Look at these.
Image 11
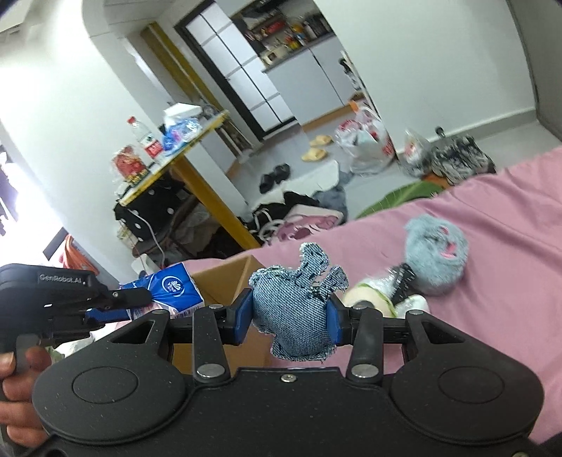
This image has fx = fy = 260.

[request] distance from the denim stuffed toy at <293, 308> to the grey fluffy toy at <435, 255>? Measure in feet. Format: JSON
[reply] {"estimate_ft": 0.6}
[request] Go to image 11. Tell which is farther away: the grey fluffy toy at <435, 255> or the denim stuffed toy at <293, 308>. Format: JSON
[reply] {"estimate": "grey fluffy toy"}
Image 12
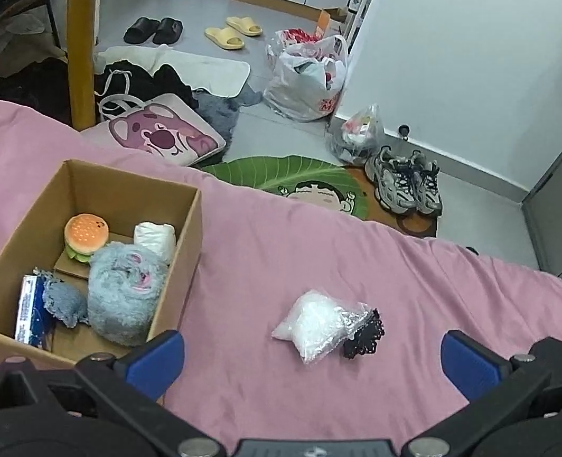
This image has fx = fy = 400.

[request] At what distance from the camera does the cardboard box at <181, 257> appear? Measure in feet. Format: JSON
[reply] {"estimate_ft": 1.0}
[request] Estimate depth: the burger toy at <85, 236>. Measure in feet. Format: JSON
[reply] {"estimate_ft": 1.2}
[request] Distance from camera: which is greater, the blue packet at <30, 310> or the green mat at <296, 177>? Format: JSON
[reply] {"estimate": "green mat"}
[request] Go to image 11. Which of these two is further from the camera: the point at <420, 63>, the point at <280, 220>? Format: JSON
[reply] {"estimate": "point at <280, 220>"}
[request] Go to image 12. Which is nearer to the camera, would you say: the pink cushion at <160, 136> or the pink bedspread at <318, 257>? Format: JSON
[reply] {"estimate": "pink bedspread"}
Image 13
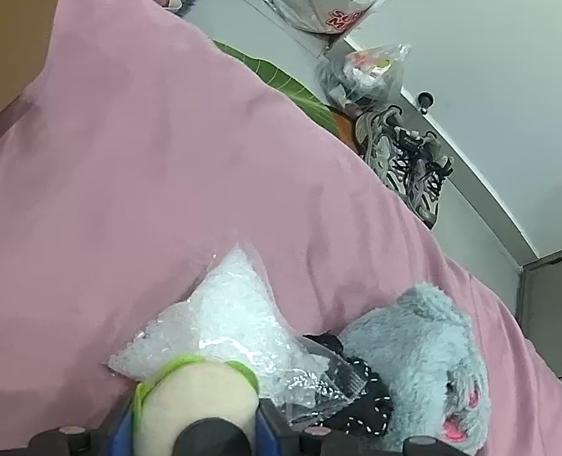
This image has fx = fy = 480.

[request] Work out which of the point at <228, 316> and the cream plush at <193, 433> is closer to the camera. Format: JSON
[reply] {"estimate": "cream plush at <193, 433>"}
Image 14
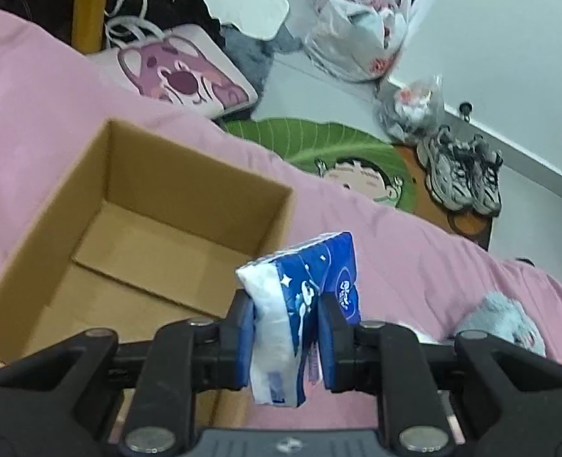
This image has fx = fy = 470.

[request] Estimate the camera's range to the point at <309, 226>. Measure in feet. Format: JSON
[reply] {"estimate_ft": 1.4}
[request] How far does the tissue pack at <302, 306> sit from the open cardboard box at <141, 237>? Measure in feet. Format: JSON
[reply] {"estimate_ft": 0.8}
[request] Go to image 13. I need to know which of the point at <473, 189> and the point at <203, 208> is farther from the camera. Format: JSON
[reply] {"estimate": "point at <473, 189>"}
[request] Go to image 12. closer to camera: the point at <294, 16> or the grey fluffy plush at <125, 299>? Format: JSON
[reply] {"estimate": "grey fluffy plush at <125, 299>"}
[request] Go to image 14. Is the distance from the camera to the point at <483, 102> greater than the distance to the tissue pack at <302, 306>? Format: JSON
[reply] {"estimate": true}
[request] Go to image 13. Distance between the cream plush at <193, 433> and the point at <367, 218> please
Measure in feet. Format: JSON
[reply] {"estimate_ft": 0.6}
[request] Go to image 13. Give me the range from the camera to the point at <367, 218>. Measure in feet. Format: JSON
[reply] {"estimate_ft": 0.9}
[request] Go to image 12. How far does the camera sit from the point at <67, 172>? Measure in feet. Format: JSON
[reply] {"estimate_ft": 1.2}
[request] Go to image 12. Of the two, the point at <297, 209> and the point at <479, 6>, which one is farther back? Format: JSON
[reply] {"estimate": "point at <479, 6>"}
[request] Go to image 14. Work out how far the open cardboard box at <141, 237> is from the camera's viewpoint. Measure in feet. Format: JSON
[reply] {"estimate_ft": 1.2}
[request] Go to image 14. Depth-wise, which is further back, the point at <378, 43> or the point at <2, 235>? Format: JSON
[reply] {"estimate": "point at <378, 43>"}
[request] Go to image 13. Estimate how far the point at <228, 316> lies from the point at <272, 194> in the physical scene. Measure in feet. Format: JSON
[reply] {"estimate_ft": 0.3}
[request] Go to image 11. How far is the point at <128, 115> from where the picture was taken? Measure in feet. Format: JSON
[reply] {"estimate_ft": 4.0}
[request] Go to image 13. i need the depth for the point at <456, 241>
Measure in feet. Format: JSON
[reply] {"estimate_ft": 3.9}
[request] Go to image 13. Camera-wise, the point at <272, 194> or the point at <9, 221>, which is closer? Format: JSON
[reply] {"estimate": "point at <9, 221>"}
